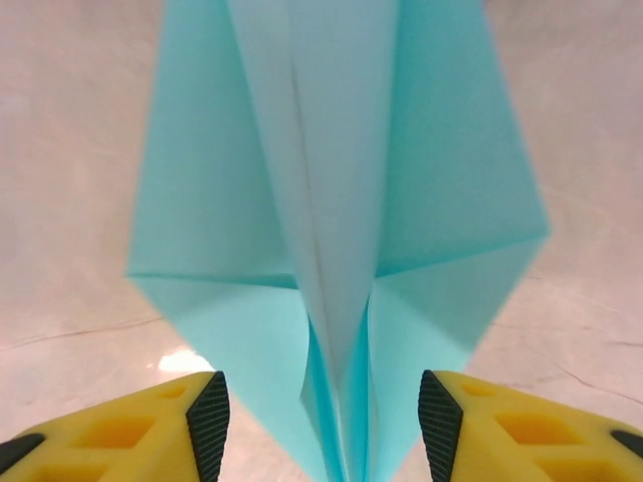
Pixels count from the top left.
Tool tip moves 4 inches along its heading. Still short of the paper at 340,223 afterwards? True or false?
false

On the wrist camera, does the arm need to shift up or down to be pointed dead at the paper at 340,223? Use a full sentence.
From the wrist cam's viewpoint, getting the tool on the paper at 340,223 means going up.

